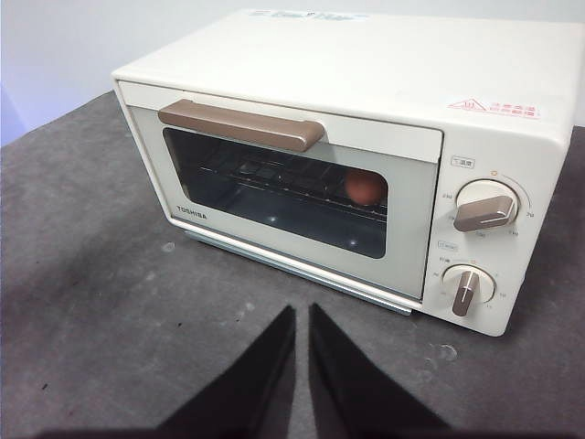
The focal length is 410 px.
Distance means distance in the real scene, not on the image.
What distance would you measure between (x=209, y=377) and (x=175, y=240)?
7.59 inches

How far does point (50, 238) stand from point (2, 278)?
7.1 cm

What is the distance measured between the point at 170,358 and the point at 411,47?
338 mm

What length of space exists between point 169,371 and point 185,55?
0.284 meters

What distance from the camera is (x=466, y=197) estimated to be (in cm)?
26.1

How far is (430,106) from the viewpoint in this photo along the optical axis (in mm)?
255

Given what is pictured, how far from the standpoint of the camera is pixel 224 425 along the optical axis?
0.066m

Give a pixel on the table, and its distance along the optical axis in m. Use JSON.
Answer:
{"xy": [109, 303], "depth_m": 0.428}

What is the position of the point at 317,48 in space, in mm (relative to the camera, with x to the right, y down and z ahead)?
(15, -147, 358)

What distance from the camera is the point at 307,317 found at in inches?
15.36

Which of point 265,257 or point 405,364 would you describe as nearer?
point 405,364

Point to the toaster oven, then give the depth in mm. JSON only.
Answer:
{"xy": [366, 101], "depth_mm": 269}

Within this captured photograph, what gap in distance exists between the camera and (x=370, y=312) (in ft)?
1.274

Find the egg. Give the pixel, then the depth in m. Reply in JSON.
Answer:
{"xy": [367, 187], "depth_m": 0.326}

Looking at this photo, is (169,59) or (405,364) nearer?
(405,364)

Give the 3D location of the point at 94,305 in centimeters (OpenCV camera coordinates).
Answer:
(-21.2, 9.1, 42.7)

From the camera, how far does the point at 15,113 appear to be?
52.58 inches

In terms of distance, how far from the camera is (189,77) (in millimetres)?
336

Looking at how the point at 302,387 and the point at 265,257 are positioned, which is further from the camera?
the point at 265,257

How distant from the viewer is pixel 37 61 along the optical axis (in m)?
1.110
